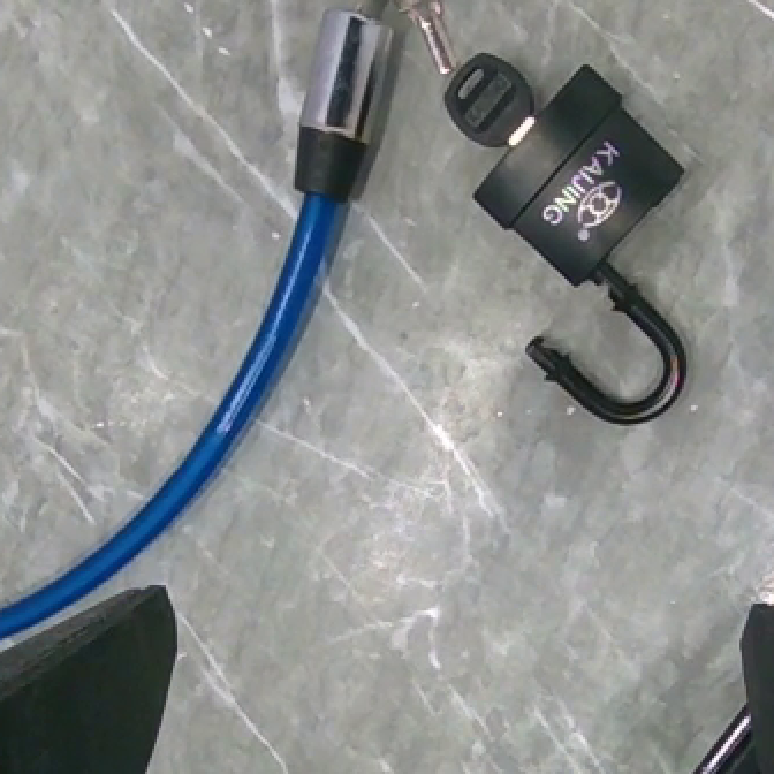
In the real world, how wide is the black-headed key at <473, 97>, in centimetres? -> Just about 2.8 centimetres.
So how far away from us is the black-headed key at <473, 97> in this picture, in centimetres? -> Somewhere near 33.3 centimetres.
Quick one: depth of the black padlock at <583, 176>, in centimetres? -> Roughly 32.5 centimetres.
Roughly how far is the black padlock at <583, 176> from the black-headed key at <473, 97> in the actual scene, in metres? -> Looks like 0.047 metres.
